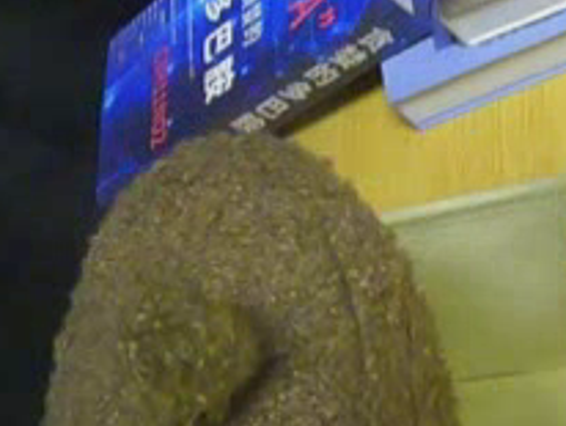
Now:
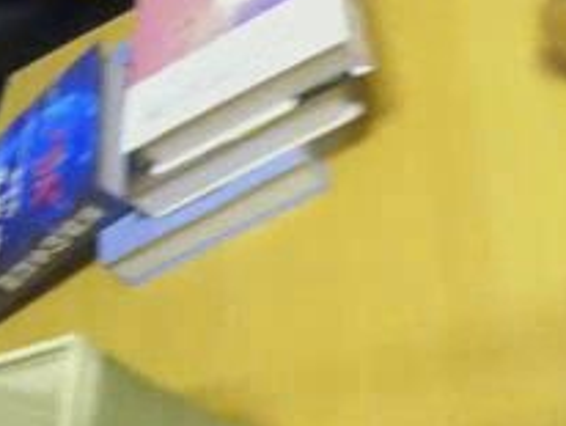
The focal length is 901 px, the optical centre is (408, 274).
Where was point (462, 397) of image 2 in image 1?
out of view
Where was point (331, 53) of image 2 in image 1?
out of view
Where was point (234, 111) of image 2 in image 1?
out of view
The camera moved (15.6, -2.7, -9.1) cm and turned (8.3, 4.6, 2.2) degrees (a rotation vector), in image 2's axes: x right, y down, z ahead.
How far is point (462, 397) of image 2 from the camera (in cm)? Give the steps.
Match in image 1: out of view, so can't triangulate
Depth ≈ 44.3 cm
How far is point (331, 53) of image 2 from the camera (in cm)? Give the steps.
Match in image 1: out of view, so can't triangulate
Depth ≈ 47.8 cm
